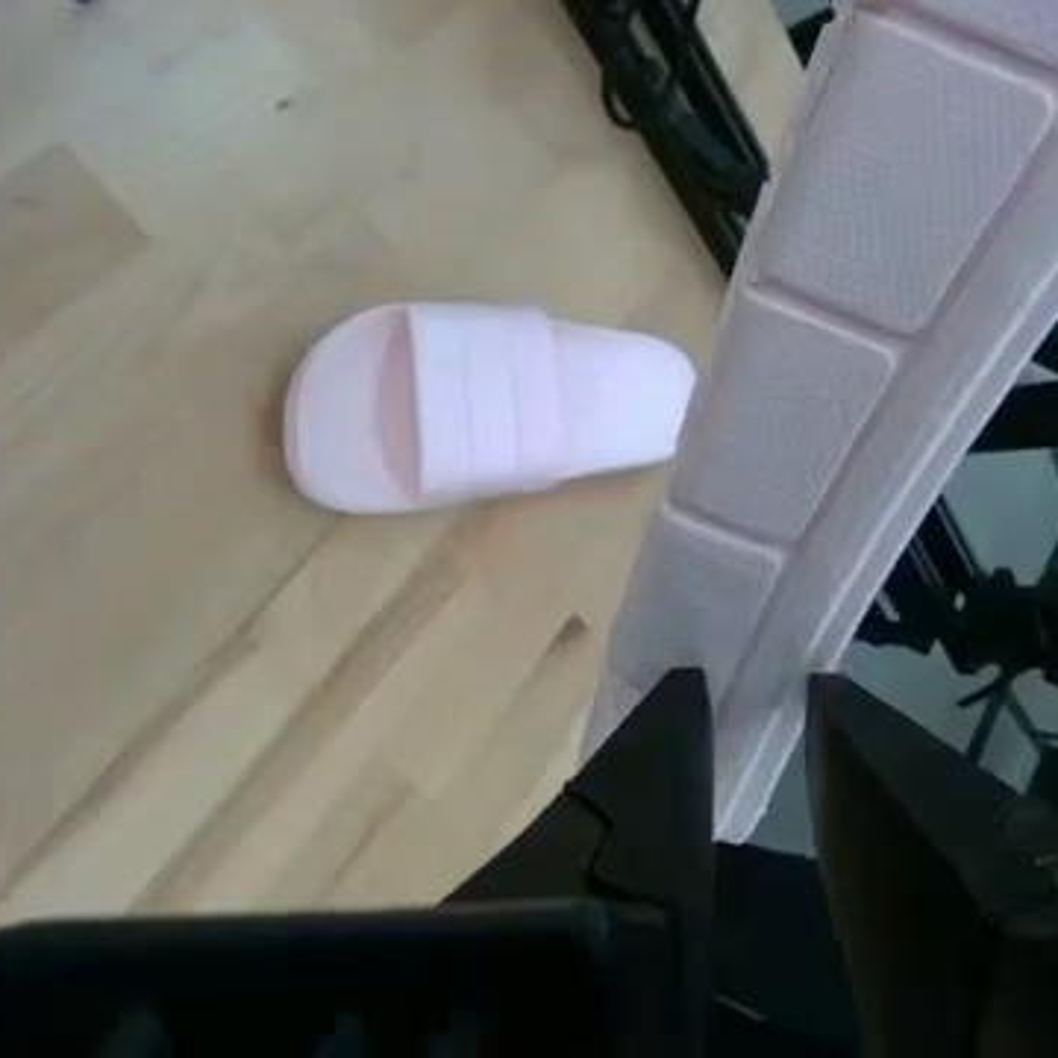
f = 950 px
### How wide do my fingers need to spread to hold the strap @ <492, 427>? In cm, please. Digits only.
6.8

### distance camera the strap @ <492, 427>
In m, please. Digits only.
0.456

